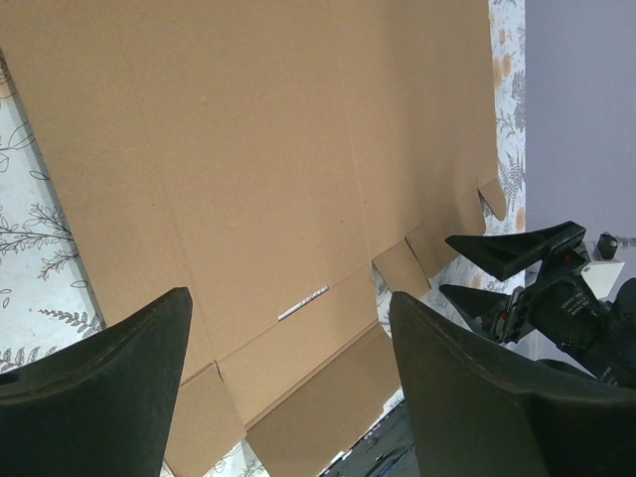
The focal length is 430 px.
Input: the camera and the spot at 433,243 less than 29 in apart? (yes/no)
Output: Yes.
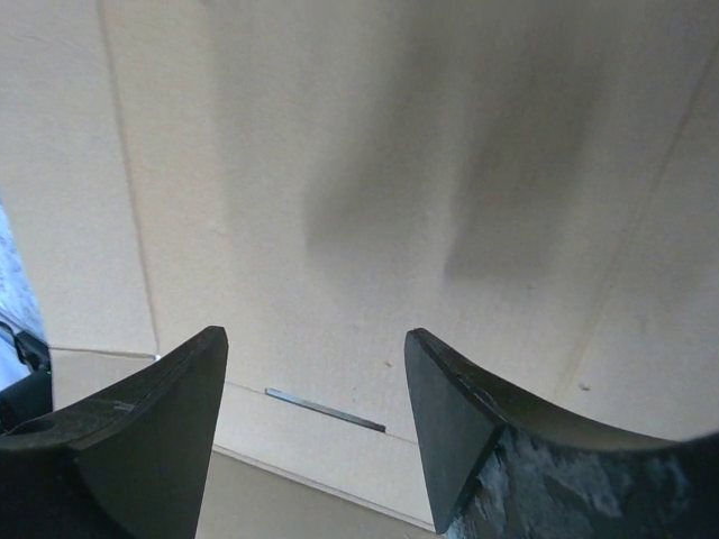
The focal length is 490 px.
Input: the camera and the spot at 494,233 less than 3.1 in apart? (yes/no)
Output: No.
